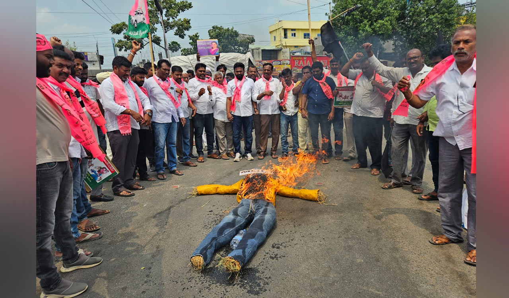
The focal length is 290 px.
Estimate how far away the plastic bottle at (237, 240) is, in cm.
347.3
